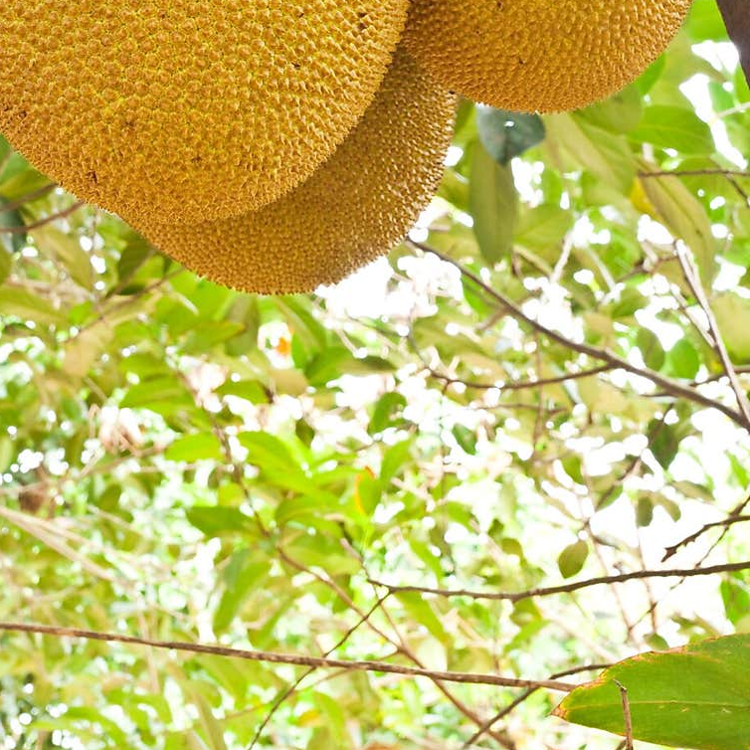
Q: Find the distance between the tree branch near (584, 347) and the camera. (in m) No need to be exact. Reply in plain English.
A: The tree branch near (584, 347) sits 1.68 meters from the camera.
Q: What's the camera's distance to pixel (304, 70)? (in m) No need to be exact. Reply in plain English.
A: From where the picture was taken, pixel (304, 70) is about 1.07 meters away.
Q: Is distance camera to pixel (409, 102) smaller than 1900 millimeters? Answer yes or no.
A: yes
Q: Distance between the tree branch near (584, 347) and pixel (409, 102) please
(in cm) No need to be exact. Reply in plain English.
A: Going straight from the tree branch near (584, 347) to pixel (409, 102) covers 47 centimeters.
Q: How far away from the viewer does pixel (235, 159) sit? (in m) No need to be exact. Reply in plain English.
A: The distance from the camera to pixel (235, 159) is 1.07 meters.
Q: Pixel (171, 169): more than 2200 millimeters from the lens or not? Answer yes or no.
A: no
